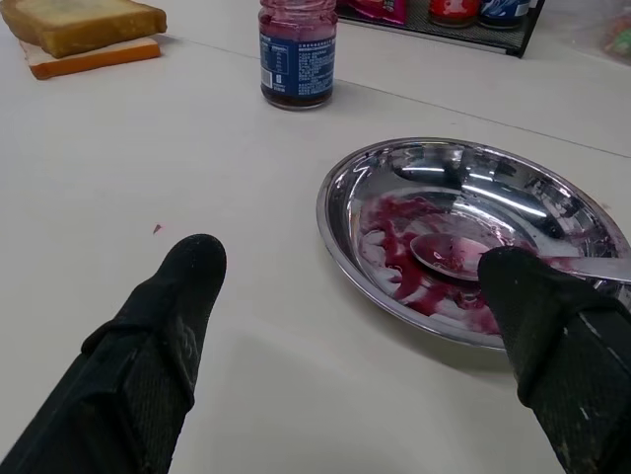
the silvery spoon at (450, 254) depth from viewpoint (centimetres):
18.7
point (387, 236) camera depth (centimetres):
19.5
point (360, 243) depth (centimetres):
18.7
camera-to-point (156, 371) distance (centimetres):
6.5
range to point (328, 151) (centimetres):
26.0
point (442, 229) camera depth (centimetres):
20.0
